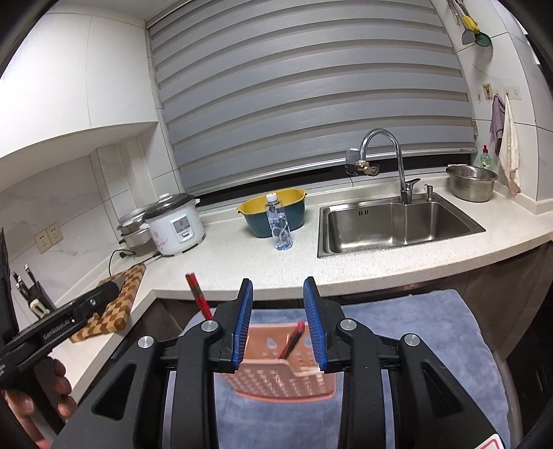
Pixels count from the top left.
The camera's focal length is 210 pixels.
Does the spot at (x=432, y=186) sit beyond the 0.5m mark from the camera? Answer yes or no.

yes

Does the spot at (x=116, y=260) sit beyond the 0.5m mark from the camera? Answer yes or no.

yes

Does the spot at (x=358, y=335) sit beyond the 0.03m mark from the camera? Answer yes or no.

yes

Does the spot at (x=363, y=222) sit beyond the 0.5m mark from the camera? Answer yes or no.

yes

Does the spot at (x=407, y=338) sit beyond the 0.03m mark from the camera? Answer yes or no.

yes

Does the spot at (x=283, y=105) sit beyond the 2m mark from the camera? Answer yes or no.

no

